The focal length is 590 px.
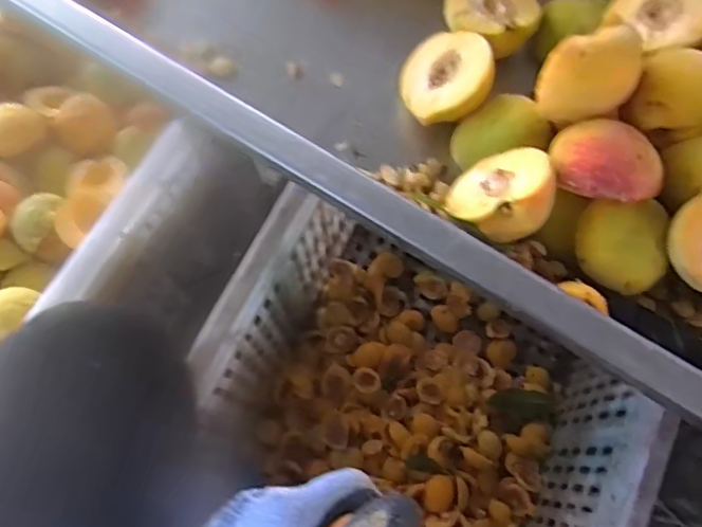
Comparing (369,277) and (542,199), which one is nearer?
(542,199)

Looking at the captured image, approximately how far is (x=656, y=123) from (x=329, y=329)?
0.48m

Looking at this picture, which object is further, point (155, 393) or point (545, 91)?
point (155, 393)

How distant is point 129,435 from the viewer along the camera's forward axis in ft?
1.47

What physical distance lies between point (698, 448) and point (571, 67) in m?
0.41

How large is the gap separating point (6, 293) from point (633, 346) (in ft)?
1.62

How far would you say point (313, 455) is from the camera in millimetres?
686

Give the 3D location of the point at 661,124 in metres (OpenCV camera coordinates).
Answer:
(0.176, -0.079, 0.336)

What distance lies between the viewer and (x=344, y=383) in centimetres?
70.4

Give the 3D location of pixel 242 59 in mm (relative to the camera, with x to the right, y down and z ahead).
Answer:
(-75, -141, 411)

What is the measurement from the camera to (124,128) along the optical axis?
624mm

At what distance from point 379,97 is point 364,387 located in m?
0.39

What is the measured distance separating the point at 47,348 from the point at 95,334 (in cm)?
3.3

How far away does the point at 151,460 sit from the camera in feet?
1.48

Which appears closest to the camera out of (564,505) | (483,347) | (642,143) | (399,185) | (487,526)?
(642,143)

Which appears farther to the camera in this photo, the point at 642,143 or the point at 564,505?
the point at 564,505

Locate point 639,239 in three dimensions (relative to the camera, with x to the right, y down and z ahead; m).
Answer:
(0.155, -0.013, 0.319)

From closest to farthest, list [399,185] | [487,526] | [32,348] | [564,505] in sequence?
1. [399,185]
2. [32,348]
3. [564,505]
4. [487,526]

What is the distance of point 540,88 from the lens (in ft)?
1.09

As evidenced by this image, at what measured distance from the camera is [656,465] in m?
0.45

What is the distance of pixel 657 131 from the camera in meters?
0.35

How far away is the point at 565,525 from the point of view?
53.4 cm

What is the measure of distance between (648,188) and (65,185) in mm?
523
